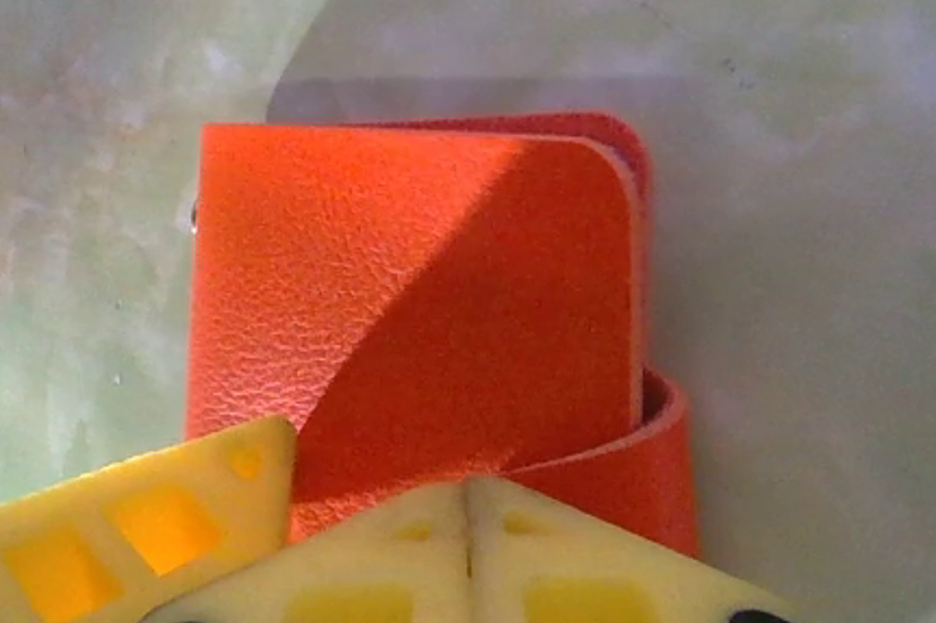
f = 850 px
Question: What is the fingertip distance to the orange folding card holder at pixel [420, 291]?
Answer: 0.027 metres

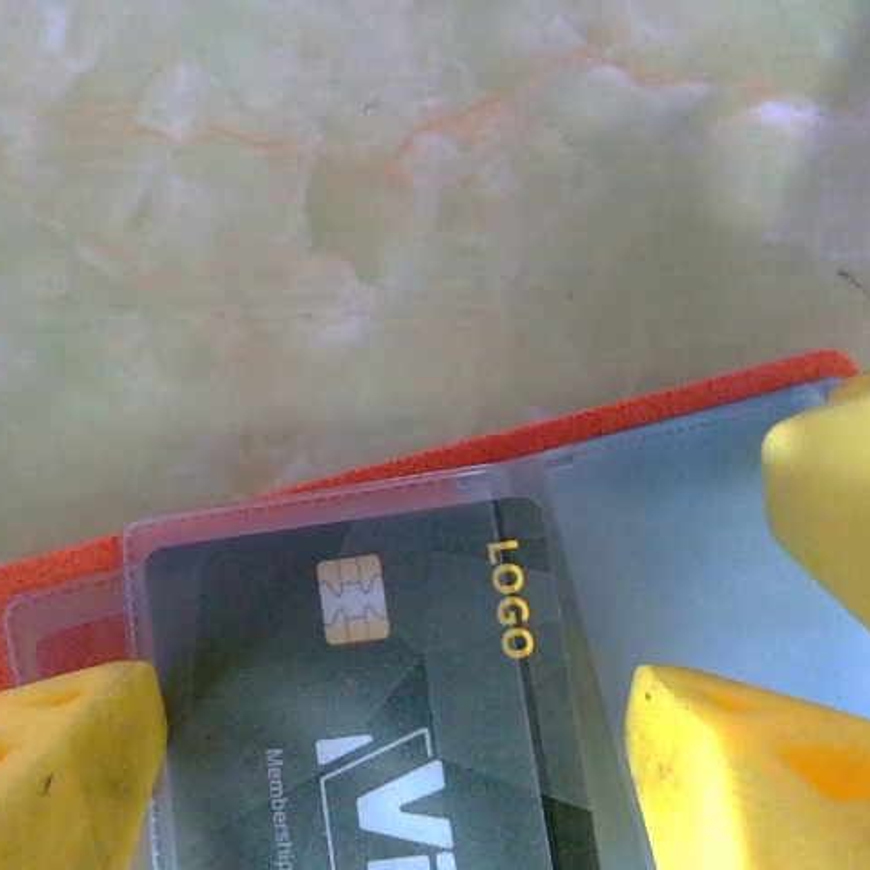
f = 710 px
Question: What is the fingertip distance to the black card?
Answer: 0.005 metres

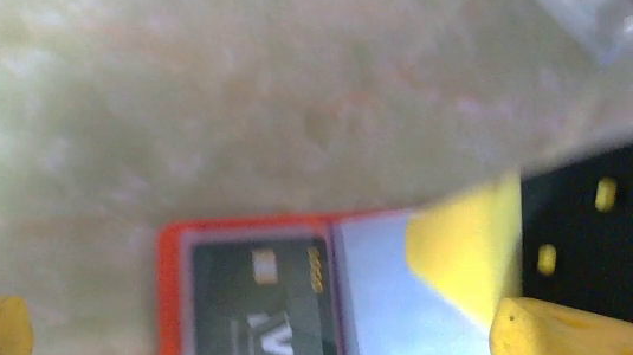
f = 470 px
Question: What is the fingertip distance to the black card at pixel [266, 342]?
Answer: 0.082 metres

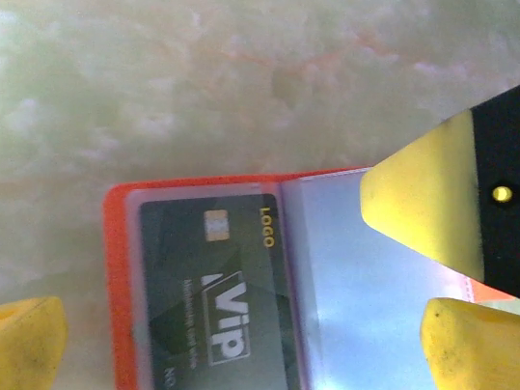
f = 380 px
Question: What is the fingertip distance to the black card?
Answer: 0.044 metres

